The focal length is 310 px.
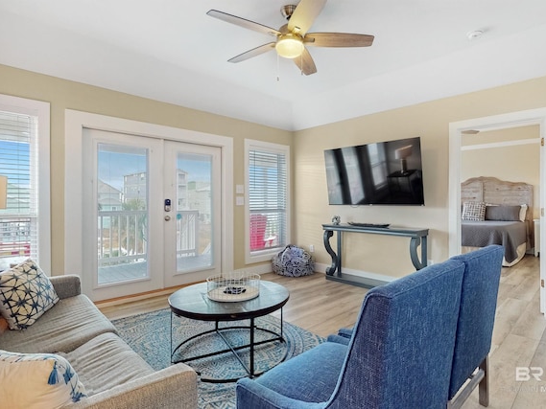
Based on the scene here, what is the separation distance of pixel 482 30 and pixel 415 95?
1.09 metres

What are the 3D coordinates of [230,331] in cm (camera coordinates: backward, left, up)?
(-277, 37, -113)

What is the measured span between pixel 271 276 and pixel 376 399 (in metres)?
3.98

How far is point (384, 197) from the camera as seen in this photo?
4049 mm

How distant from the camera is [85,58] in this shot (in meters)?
3.07

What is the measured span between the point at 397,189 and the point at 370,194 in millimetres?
369

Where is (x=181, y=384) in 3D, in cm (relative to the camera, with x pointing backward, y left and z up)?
(-108, 31, -62)

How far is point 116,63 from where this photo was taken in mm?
3238

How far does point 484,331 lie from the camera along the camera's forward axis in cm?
159

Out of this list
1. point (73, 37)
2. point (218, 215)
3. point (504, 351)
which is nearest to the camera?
point (504, 351)

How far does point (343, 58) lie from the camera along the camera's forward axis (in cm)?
340

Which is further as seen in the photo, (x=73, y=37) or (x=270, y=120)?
(x=270, y=120)

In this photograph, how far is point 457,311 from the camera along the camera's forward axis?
49.7 inches

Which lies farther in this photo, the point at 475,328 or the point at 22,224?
the point at 22,224

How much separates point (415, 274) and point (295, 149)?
4.53m

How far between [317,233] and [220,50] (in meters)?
3.08

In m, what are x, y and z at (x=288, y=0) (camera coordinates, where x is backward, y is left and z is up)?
(-2.40, -0.12, 1.57)

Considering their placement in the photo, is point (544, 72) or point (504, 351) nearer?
point (504, 351)

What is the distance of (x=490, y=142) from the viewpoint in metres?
7.07

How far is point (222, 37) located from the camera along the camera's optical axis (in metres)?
2.95

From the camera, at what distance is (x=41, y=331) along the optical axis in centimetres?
179

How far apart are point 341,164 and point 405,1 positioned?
2.25 meters

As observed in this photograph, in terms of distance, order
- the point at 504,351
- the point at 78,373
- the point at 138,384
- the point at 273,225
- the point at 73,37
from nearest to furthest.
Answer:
the point at 138,384 < the point at 78,373 < the point at 504,351 < the point at 73,37 < the point at 273,225
